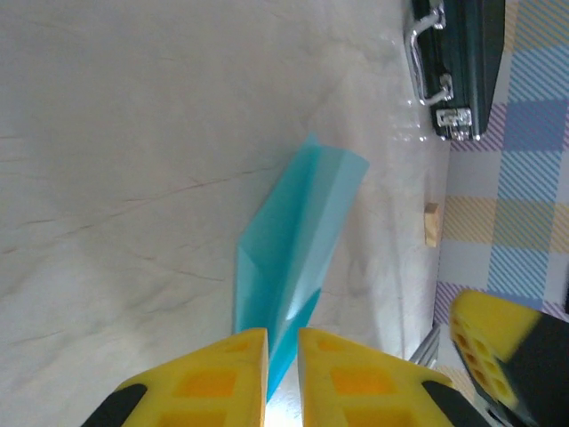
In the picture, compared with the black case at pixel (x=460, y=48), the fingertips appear lower.
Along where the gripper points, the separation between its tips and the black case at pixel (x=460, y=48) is 0.353 m.
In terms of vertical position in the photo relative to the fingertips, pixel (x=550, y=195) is further up.
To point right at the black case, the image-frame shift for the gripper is up.
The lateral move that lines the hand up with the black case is 0.200 m right.
